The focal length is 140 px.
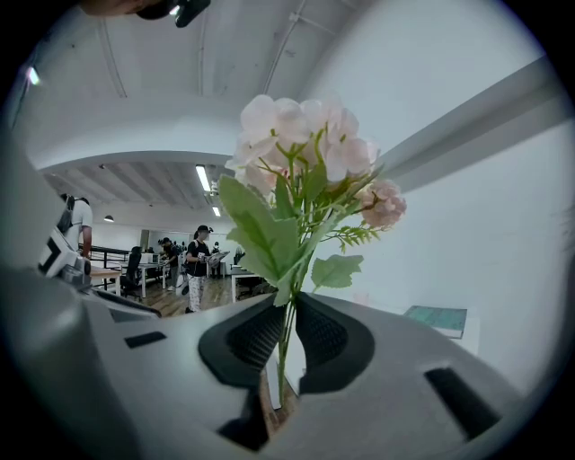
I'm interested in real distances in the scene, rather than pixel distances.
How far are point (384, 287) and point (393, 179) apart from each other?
583 mm

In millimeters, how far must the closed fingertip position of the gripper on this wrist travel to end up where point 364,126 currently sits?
860

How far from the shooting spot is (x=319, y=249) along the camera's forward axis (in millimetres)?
1205

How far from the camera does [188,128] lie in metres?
1.18

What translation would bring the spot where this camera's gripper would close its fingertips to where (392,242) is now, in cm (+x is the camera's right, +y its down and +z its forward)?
(54.2, 2.6, 49.0)

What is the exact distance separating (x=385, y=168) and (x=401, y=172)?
8.3 centimetres

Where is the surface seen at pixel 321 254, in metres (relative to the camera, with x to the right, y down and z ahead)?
(0.291, 0.247, 1.171)

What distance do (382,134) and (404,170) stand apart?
21.0cm

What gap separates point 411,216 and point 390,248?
0.20 m

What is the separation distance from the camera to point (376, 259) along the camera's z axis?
0.68 meters

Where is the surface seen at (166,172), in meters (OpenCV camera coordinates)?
(-3.539, -1.597, 2.980)

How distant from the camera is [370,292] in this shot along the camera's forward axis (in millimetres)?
686

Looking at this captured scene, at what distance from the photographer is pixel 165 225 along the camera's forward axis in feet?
14.44

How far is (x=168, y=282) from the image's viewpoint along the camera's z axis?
330.9cm

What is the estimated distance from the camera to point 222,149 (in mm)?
1300

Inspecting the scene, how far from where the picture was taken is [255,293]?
201.5 centimetres

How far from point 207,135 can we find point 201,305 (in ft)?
9.86

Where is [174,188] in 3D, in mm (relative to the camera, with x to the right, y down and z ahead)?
(-4025, -1372, 3864)

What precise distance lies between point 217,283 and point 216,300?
1756 mm

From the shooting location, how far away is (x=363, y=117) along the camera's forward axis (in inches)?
22.31
